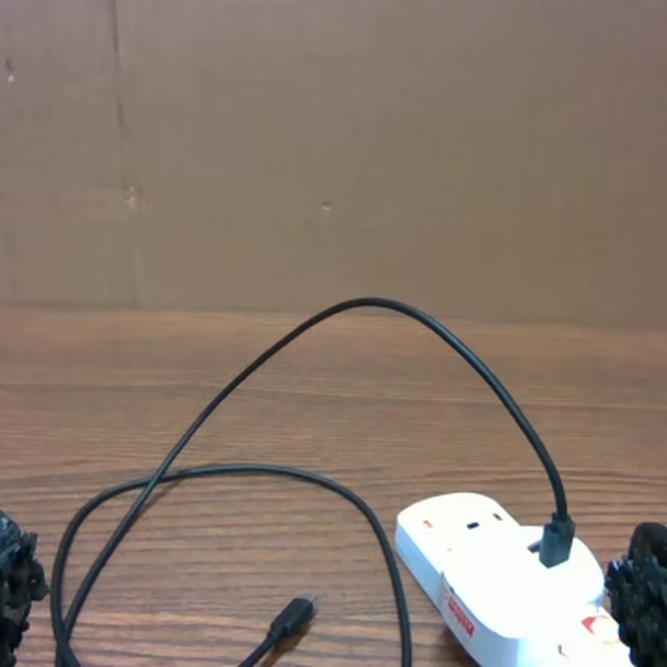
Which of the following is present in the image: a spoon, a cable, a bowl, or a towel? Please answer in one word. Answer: Cable
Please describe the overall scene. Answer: A white power adapter with sockets rests on a brown wood-grain surface, and a black cable is plugged into it. The cable curves up and loops across the surface, with its free connector lying near the bottom of the view. A plain brown panel stands behind, and dark gripper parts are visible at the lower left and right edges.
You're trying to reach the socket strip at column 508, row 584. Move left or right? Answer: right
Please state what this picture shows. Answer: The picture shows a black cable plugged into a white power adapter on a wooden surface, with dark gripper parts at the lower edges.
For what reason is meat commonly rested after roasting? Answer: Meat is commonly rested after roasting so that it retains more of its juices when it is carved.
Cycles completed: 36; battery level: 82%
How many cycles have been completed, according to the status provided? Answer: A total of 36 cycles have been completed.
